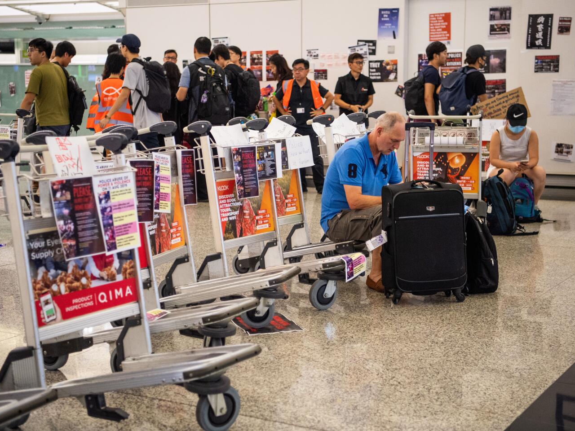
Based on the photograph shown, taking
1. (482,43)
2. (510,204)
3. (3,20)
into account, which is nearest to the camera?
(510,204)

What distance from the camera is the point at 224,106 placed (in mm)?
7203

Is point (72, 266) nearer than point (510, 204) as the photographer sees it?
Yes

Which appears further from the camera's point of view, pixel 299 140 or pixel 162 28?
pixel 162 28

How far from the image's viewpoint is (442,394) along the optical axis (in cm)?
265

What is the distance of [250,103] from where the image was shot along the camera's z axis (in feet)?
26.0

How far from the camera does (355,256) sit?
3.80m

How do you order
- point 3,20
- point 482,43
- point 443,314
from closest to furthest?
point 443,314 < point 482,43 < point 3,20

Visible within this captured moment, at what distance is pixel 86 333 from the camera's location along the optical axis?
3.48 m

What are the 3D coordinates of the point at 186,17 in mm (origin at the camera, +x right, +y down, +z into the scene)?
(-1465, -2882, 9844)

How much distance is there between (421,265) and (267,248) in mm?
970

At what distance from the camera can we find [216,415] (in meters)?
2.30

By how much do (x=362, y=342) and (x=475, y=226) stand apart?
1.22m

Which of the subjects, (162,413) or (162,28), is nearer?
(162,413)

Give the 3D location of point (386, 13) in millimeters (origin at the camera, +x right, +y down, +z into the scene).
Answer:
(1303, -2668, 8938)

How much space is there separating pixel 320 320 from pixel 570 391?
1.33 meters

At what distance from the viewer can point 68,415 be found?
2495mm

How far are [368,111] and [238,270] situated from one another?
5.14 meters

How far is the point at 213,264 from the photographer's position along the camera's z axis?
3.79 meters

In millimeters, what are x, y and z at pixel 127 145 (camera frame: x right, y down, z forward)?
(-745, -325, 3152)

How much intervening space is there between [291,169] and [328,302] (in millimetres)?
1035

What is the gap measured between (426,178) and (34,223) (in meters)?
4.47

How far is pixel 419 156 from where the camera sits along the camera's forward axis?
20.3 ft
